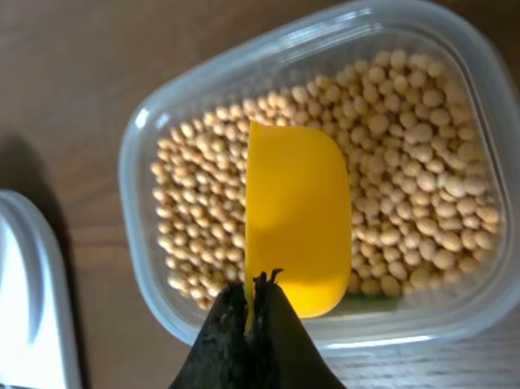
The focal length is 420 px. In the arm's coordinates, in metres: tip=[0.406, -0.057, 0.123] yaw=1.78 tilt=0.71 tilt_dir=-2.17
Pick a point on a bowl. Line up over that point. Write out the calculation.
Bowl: at (337, 36)
Where the gripper would land: (348, 269)
Error right in the image ≈ 0.002 m
Error up in the image ≈ 0.087 m
Image right, in the arm's axes = (cos(yaw), sin(yaw)) = (cos(1.78), sin(1.78)) = (-0.208, 0.978)
Image up, in the arm's axes = (-sin(yaw), cos(yaw)) = (-0.978, -0.208)
Move = error right × image right + error up × image up = 0.002 × (-0.208, 0.978) + 0.087 × (-0.978, -0.208) = (-0.086, -0.016) m
Target = tip + move = (0.406, -0.057) + (-0.086, -0.016) = (0.320, -0.073) m
Length of the move = √((-0.086)² + (-0.016)²) = 0.087 m
Lined up to begin with (within 0.02 m)? 0.087 ≥ 0.02, so no
